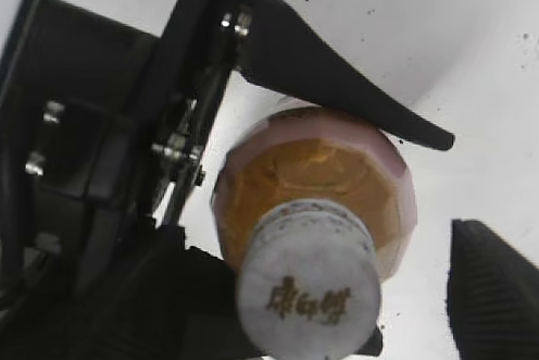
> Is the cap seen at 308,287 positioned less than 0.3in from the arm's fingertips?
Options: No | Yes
No
